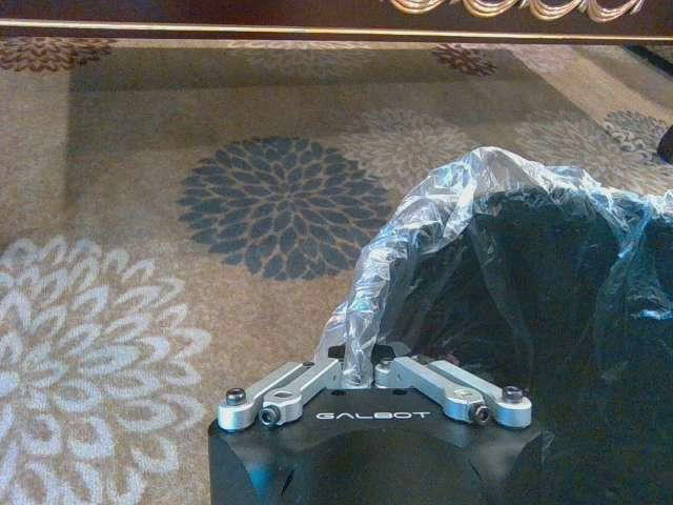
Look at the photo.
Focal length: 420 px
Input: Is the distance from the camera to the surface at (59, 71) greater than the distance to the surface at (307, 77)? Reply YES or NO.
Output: NO
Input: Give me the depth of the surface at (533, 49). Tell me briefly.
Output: It's about 146.8 centimetres away.
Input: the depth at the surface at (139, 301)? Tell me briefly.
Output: Maybe 57.3 centimetres.
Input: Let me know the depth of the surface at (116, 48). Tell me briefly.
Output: It's roughly 99.6 centimetres from the lens.
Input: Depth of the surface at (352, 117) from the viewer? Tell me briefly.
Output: The depth is 97.2 centimetres.
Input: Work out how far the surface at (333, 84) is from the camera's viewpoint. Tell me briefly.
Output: About 105.9 centimetres.
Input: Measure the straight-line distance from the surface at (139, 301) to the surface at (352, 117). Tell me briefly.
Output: I'd say 63.9 centimetres.
